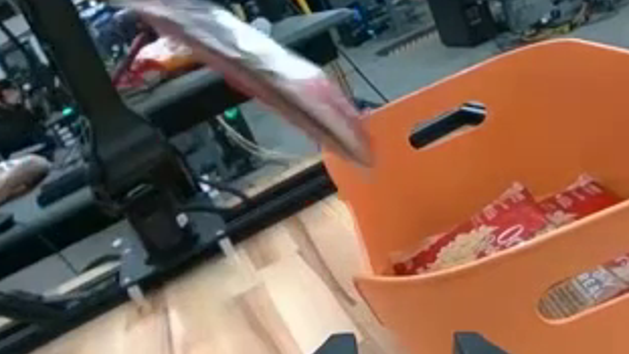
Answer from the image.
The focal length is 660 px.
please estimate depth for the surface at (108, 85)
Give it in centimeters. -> Depth: 63.9 centimeters.
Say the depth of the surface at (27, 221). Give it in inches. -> About 38.2 inches from the camera.
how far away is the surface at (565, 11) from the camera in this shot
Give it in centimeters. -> Roughly 367.9 centimeters from the viewpoint.
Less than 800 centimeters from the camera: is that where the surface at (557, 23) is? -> Yes
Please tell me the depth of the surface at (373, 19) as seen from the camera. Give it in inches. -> The surface at (373, 19) sits about 168.4 inches away.
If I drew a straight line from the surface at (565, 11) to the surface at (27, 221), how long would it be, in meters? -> They're about 3.408 meters apart.
